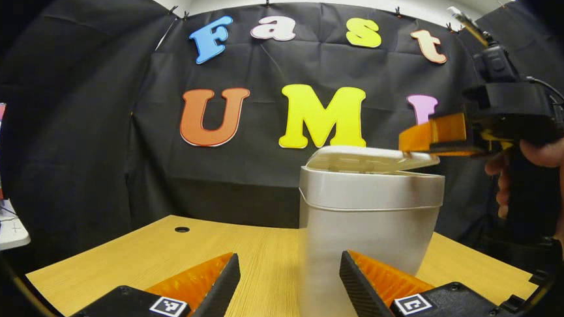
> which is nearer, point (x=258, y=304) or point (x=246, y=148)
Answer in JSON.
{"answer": "point (x=258, y=304)"}
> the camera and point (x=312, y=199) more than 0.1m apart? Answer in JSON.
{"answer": true}
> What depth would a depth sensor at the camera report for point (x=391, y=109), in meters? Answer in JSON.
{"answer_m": 0.804}
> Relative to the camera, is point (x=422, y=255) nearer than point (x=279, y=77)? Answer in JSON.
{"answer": true}
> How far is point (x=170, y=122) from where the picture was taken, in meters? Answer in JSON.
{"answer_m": 0.794}
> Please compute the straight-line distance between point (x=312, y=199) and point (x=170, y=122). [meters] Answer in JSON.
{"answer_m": 0.810}
